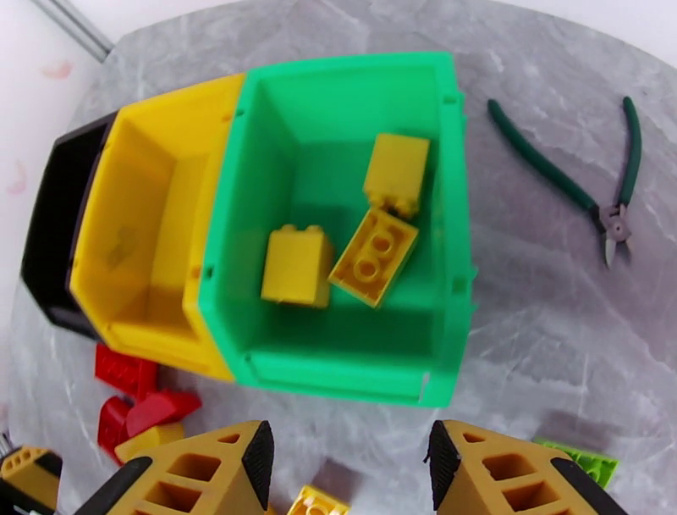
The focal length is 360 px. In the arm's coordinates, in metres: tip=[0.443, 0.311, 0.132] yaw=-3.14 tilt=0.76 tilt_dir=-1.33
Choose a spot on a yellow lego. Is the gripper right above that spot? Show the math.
Yellow lego: at (393, 181)
Spot straight below the gripper: (390, 398)
Error right in the picture ≈ 0.006 m
Error up in the picture ≈ 0.118 m
Picture right, in the arm's axes = (cos(yaw), sin(yaw)) = (cos(-3.14), sin(-3.14)) = (-1.000, -0.002)
Picture up, in the arm's axes = (-sin(yaw), cos(yaw)) = (0.002, -1.000)
Move = error right * picture right + error up * picture up = 0.006 * (-1.000, -0.002) + 0.118 * (0.002, -1.000) = (-0.006, -0.118) m
New position = tip + move = (0.443, 0.311) + (-0.006, -0.118) = (0.437, 0.193) m
Distance to move = sqrt((-0.006)^2 + (-0.118)^2) = 0.118 m
Lined up (within 0.02 m)? 0.118 >= 0.02, so no
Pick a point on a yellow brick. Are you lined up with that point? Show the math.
Yellow brick: at (299, 258)
Spot straight below the gripper: (390, 398)
Error right in the picture ≈ -0.047 m
Error up in the picture ≈ 0.076 m
Picture right, in the arm's axes = (cos(yaw), sin(yaw)) = (cos(-3.14), sin(-3.14)) = (-1.000, -0.002)
Picture up, in the arm's axes = (-sin(yaw), cos(yaw)) = (0.002, -1.000)
Move = error right * picture right + error up * picture up = -0.047 * (-1.000, -0.002) + 0.076 * (0.002, -1.000) = (0.047, -0.076) m
New position = tip + move = (0.443, 0.311) + (0.047, -0.076) = (0.490, 0.235) m
Distance to move = sqrt(0.047^2 + (-0.076)^2) = 0.089 m
Lined up (within 0.02 m)? 0.089 >= 0.02, so no
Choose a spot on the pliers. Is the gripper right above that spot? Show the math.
Pliers: at (608, 218)
Spot straight below the gripper: (390, 398)
Error right in the picture ≈ 0.149 m
Error up in the picture ≈ 0.097 m
Picture right, in the arm's axes = (cos(yaw), sin(yaw)) = (cos(-3.14), sin(-3.14)) = (-1.000, -0.002)
Picture up, in the arm's axes = (-sin(yaw), cos(yaw)) = (0.002, -1.000)
Move = error right * picture right + error up * picture up = 0.149 * (-1.000, -0.002) + 0.097 * (0.002, -1.000) = (-0.149, -0.097) m
New position = tip + move = (0.443, 0.311) + (-0.149, -0.097) = (0.294, 0.214) m
Distance to move = sqrt((-0.149)^2 + (-0.097)^2) = 0.178 m
Lined up (within 0.02 m)? 0.178 >= 0.02, so no
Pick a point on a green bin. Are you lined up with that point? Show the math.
Green bin: at (309, 120)
Spot straight below the gripper: (390, 398)
Error right in the picture ≈ -0.046 m
Error up in the picture ≈ 0.171 m
Picture right, in the arm's axes = (cos(yaw), sin(yaw)) = (cos(-3.14), sin(-3.14)) = (-1.000, -0.002)
Picture up, in the arm's axes = (-sin(yaw), cos(yaw)) = (0.002, -1.000)
Move = error right * picture right + error up * picture up = -0.046 * (-1.000, -0.002) + 0.171 * (0.002, -1.000) = (0.046, -0.171) m
New position = tip + move = (0.443, 0.311) + (0.046, -0.171) = (0.489, 0.140) m
Distance to move = sqrt(0.046^2 + (-0.171)^2) = 0.177 m
Lined up (within 0.02 m)? 0.177 >= 0.02, so no
